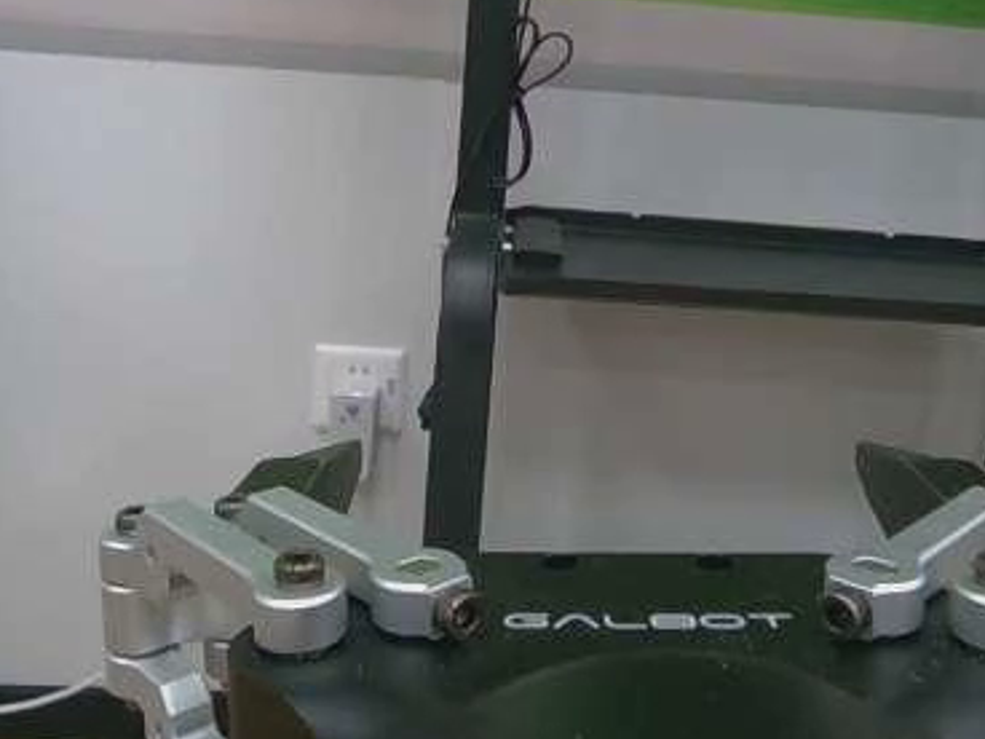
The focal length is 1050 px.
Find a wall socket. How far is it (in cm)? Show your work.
Pixel: (343, 368)
Opposite edges: (311, 392), (405, 392)
Apparent span = 405 - 311 = 94 px
Physical span ~ 8.9 cm
Distance = focal length * physical span / apparent span = 1050 * 8.9 / 94 = 99.4 cm
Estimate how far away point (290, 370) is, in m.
1.00
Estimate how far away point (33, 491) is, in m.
1.01
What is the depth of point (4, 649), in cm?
103.6
